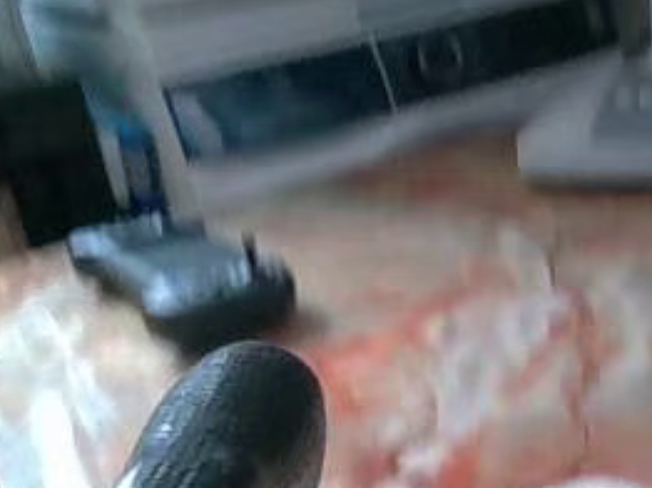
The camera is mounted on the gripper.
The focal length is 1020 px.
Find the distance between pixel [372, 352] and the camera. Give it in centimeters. The camera is 57 cm from pixel [372, 352].
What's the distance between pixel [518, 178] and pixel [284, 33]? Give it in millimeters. It's about 315 mm.
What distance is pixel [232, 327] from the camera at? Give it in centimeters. Pixel [232, 327] sits about 61 cm away.
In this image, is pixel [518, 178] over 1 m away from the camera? No.
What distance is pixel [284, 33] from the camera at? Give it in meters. I'd estimate 1.04 m.
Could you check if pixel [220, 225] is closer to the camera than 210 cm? Yes.
